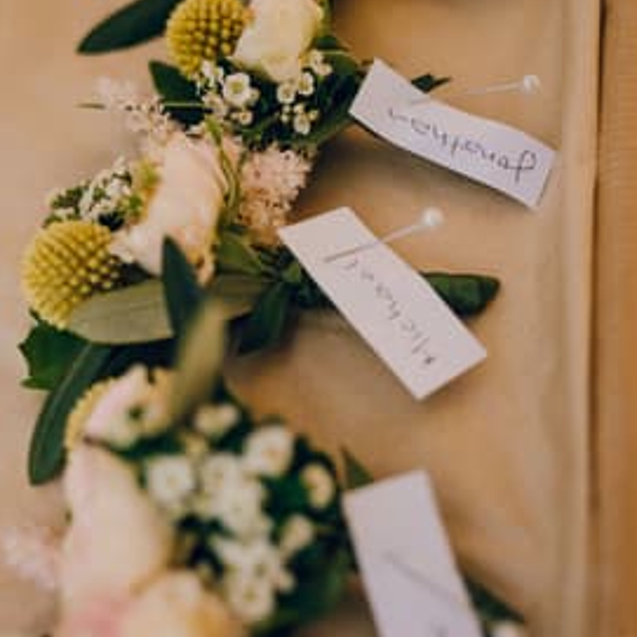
1. Check whether the width of the yellow craspedia flower located at [66, 269] is under 1 centimetre.
No
2. Check whether the width of the green leaf located at [151, 309] is under 4 centimetres.
Yes
3. Please compute the straight-line distance between the white paper name tag located at [424, 612] and the yellow craspedia flower located at [66, 269]. Use a full sentence.
Measured in 3D, the distance from the white paper name tag located at [424, 612] to the yellow craspedia flower located at [66, 269] is 11.3 centimetres.
